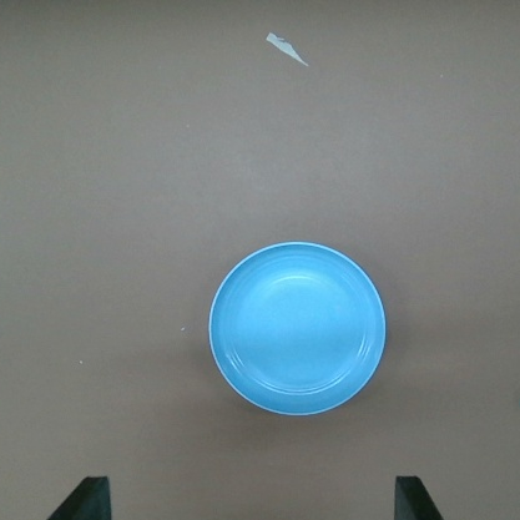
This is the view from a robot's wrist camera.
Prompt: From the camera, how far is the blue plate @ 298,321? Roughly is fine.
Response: Roughly 56 centimetres from the viewpoint.

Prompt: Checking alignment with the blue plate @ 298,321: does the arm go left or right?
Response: The answer is right.

